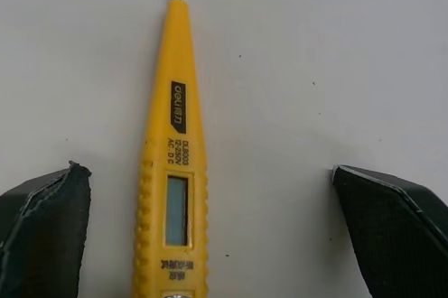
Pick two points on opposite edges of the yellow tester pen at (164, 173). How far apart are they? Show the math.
Physical size: about 1.6 cm
Endpoints: (140, 173), (205, 173)
Size in pixels = 205 - 140 = 65 px
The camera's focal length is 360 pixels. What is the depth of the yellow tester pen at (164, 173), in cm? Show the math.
Distance = focal length * physical size / size in pixels = 360 * 1.6 / 65 = 8.9 cm
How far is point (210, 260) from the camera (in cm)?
9.9
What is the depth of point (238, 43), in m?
0.117
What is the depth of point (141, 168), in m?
0.088
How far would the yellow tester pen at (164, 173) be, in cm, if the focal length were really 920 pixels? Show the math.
Distance = focal length * physical size / size in pixels = 920 * 1.6 / 65 = 22.6 cm
